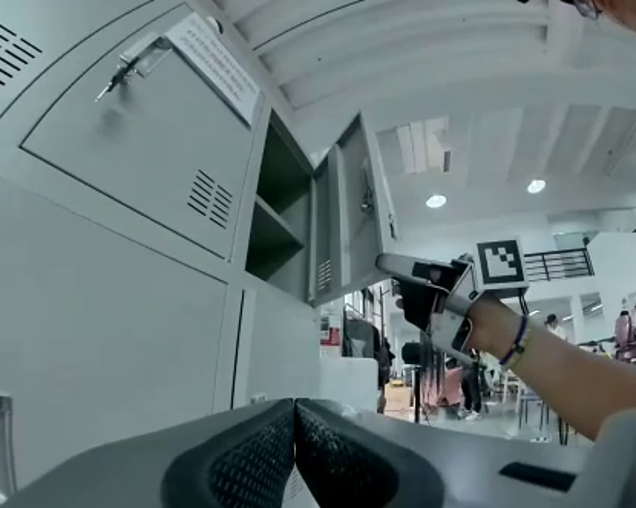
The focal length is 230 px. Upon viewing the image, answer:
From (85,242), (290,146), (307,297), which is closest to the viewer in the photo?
(85,242)

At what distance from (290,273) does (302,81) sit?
143.6 centimetres

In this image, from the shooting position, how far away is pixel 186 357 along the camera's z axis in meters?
0.205

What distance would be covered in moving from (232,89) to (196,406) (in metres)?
0.504

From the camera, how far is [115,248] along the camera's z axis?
0.163 m

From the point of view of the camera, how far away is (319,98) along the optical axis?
1511 mm

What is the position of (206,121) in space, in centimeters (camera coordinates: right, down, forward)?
(-15.8, -20.1, 30.1)

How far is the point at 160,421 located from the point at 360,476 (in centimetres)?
21.1

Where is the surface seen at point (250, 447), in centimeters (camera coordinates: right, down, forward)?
(-2.3, 6.8, 6.2)

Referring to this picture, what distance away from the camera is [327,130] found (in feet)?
4.920

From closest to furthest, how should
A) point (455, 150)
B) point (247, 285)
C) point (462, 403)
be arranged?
point (247, 285) < point (462, 403) < point (455, 150)

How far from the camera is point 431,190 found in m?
5.460

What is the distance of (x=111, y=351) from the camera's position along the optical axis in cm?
13.7

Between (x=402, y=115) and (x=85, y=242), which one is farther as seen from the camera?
(x=402, y=115)

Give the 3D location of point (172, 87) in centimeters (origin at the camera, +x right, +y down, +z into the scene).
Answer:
(-18.5, -23.2, 24.7)

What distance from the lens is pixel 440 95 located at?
3.967 ft

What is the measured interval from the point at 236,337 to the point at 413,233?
265.48 inches

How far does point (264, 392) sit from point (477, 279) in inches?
13.04

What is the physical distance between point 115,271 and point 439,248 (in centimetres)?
674.0

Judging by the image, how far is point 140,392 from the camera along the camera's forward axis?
148mm

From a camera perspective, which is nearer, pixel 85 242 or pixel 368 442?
pixel 368 442

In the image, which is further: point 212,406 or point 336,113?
point 336,113

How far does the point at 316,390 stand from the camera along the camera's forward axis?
47.2 cm
